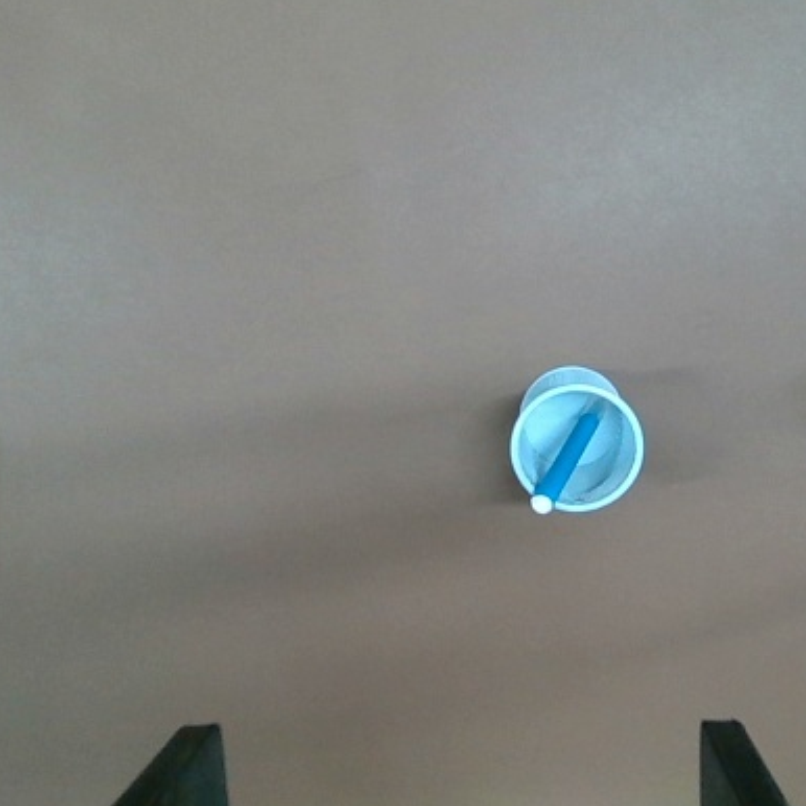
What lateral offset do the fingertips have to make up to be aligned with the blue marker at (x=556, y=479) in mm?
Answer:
42 to the right
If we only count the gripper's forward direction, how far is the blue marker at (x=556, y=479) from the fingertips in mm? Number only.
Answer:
397
